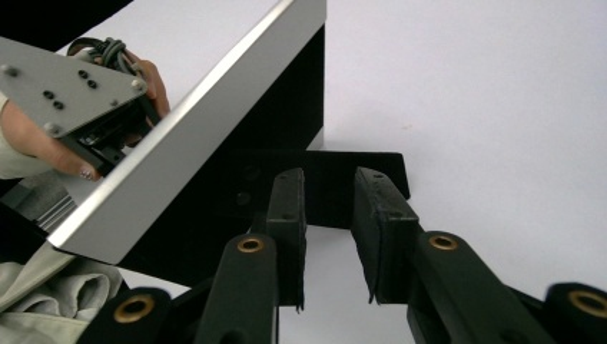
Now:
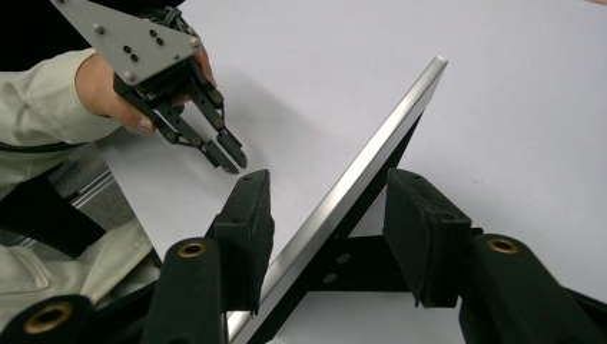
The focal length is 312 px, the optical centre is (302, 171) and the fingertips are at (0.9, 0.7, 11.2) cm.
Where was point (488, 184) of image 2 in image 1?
[417, 128]
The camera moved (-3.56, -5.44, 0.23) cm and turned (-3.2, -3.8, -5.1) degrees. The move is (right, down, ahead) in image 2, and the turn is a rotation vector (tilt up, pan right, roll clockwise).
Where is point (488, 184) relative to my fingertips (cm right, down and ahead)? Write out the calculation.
Same point in image 1: (417, 128)
Lens distortion: small
Corrected for the turn = (417, 128) rotated by (3.2, 3.8, 5.1) degrees = (447, 120)
Parallax in y = 120 − 184 = -64 px
Pixels from centre = 120 − 171 = -51 px
Depth = (focal length × move down − pixels from centre × move ahead) ÷ parallax = (312 × (-5.44) − (-51) × 0.23) ÷ (-64) = (-1697.28 − (-11.73)) ÷ (-64) = -1685.55 ÷ (-64) = 26.3 cm
Right of the camera ≈ 15.8 cm
Down from the camera ≈ 1.1 cm
From the fingertips = (right, down, depth) − fingertips = (15.8, 1.1, 26.3) − (0.9, 0.7, 11.2) = (14.9, 0.4, 15.1) cm
Is that point where the fingertips would close? no
